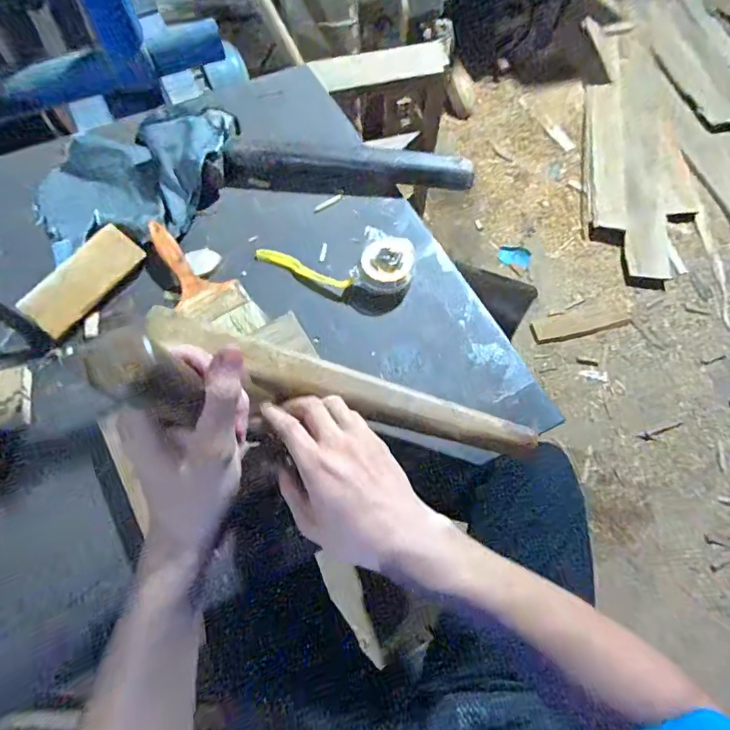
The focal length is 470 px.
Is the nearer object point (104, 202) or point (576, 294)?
point (104, 202)

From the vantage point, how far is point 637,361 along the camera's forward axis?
131.3 centimetres

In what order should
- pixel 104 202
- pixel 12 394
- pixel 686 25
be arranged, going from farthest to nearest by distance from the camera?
pixel 686 25 → pixel 104 202 → pixel 12 394

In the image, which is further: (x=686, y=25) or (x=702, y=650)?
(x=686, y=25)

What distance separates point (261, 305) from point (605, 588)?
39.82 inches

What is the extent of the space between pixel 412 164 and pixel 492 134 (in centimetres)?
130.5

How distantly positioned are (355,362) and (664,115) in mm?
1787

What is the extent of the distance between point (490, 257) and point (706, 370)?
68.5 cm

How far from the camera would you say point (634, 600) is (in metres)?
1.03

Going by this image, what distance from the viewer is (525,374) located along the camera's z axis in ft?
1.55

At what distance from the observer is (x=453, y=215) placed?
60.81 inches

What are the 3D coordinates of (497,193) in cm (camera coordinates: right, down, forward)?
(46.2, -59.8, 162.3)

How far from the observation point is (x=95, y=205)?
0.57 metres

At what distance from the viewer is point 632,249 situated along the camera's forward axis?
142.9 cm

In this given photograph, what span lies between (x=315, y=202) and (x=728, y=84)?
202.0 cm

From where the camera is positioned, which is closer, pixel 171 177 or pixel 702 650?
pixel 171 177

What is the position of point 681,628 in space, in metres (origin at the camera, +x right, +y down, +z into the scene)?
(0.681, 0.567, 1.001)

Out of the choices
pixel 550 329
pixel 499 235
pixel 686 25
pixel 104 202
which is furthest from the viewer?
pixel 686 25

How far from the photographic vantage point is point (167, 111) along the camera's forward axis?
24.28 inches

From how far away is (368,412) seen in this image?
1.364 ft

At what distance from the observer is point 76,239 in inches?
21.65

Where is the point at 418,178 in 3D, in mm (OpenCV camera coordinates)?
(66, -229, 572)

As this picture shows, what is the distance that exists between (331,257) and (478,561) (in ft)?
1.16
